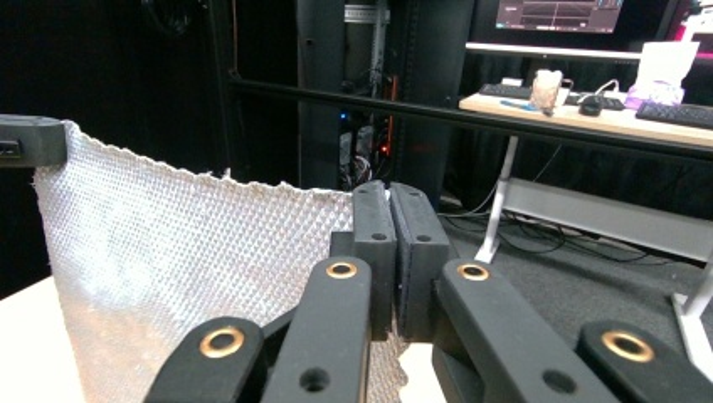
[request] how far is the spot at pixel (71, 190) from the cloth located at (169, 269) in real life
[reply] 77 mm.
[request] Which has the larger distance to the camera, the spot at pixel (488, 62) or the spot at pixel (673, 306)?
[reply] The spot at pixel (488, 62).
[request] Distance from camera: which is greater, the spot at pixel (345, 247) or the spot at pixel (96, 219)?
[reply] The spot at pixel (96, 219).
